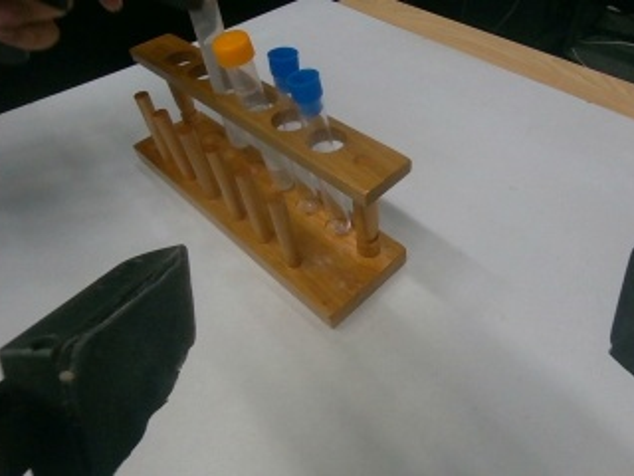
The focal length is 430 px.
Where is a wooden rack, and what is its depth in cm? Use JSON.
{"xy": [331, 266], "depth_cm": 26.5}
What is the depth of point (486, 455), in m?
0.205
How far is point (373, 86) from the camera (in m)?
0.429
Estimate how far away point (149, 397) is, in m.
0.071
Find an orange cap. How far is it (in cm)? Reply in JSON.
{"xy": [230, 44], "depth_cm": 22.6}
